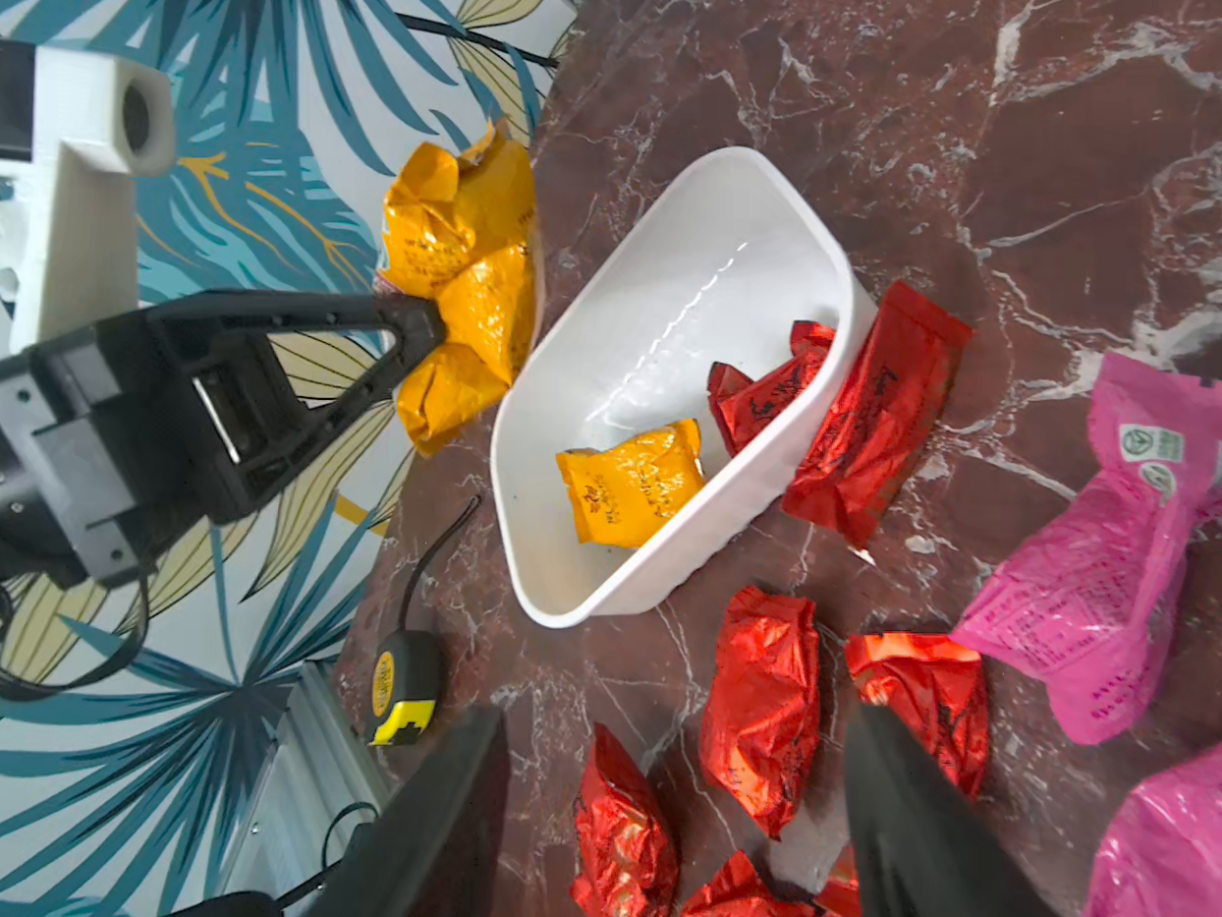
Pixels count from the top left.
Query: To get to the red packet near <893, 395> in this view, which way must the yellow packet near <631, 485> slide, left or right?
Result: Right.
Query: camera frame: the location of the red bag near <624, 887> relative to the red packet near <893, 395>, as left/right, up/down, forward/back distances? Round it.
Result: Left by 0.12 m; down by 0.22 m; forward by 0.02 m.
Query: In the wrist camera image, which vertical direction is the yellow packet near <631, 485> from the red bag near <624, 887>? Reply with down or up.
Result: Up.
